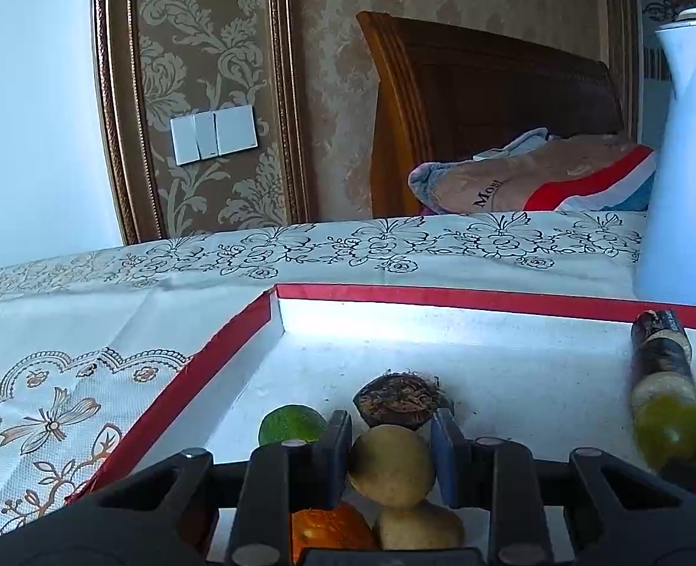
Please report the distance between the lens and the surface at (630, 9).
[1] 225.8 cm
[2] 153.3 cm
[1] 225.8 cm
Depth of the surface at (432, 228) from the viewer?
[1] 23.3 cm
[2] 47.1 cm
[2] 47.1 cm
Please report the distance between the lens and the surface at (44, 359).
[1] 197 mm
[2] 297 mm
[2] 297 mm
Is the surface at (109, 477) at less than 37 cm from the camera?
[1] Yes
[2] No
[1] Yes
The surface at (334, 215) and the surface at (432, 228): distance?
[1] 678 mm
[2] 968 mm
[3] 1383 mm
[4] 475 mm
[1] 678 mm
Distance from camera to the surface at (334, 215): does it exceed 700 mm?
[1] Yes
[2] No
[1] Yes
